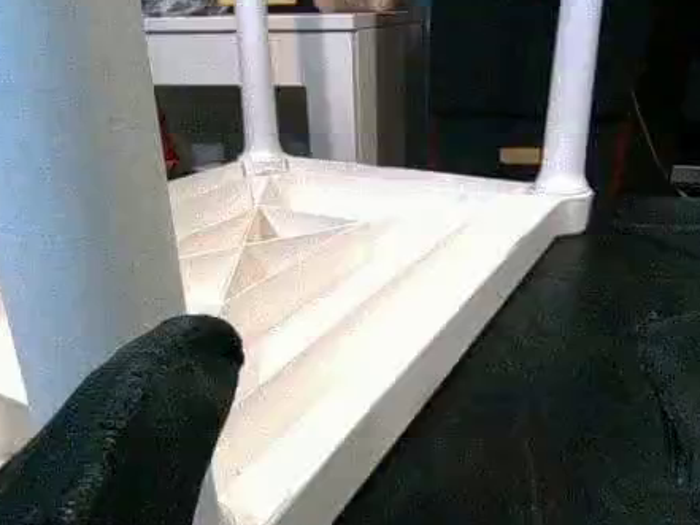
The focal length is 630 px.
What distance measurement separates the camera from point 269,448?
0.804ft

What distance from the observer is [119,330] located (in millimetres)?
133

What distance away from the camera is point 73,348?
132 millimetres

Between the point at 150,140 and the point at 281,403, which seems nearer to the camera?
the point at 150,140

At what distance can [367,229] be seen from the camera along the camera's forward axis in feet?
1.59

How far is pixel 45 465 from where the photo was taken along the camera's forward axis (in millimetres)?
66

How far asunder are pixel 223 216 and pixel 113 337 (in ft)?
1.51

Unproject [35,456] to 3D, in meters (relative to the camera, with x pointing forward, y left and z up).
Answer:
(0.068, 0.033, -0.021)

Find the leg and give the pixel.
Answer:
(46,143)

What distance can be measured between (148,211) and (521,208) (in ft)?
1.39

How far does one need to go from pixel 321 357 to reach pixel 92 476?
0.748ft

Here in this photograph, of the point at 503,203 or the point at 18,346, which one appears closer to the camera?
the point at 18,346

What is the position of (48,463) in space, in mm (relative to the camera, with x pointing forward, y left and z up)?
(66, 31, -21)

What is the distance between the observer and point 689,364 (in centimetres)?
8.9

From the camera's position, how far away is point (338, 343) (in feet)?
1.00

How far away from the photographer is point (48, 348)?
132 mm

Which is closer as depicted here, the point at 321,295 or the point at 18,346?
the point at 18,346
